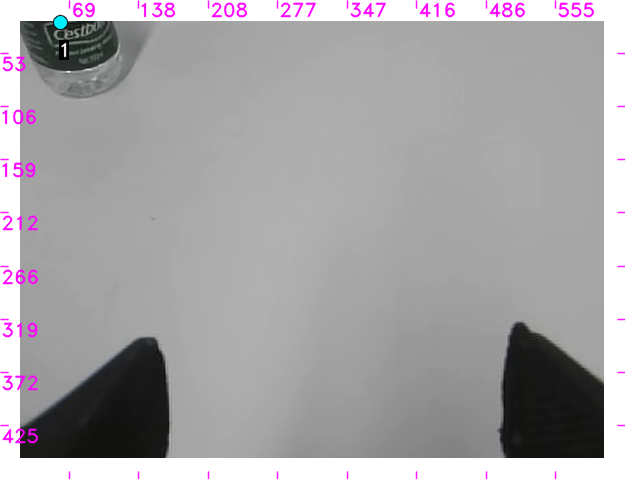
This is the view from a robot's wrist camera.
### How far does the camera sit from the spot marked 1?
Approx. 40.7cm.

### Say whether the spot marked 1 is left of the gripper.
Yes.

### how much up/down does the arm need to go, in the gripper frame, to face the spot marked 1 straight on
3.5cm up.

